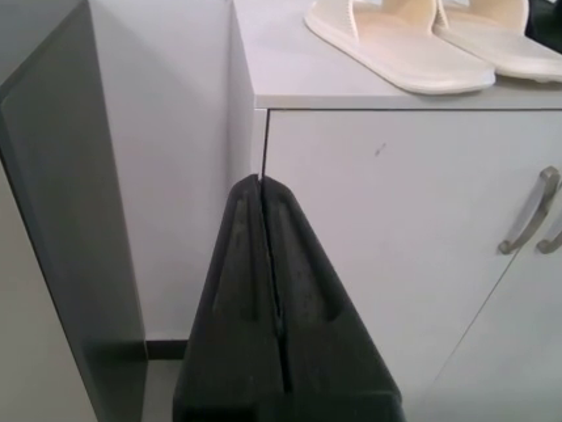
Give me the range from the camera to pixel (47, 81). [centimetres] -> approx. 33.6 centimetres
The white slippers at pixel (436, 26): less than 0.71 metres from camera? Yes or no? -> yes
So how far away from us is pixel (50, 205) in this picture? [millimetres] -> approx. 345 millimetres
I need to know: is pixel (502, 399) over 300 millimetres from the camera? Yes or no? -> yes
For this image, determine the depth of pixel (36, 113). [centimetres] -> approx. 31.5 centimetres
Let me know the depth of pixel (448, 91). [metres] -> approx. 0.288 metres
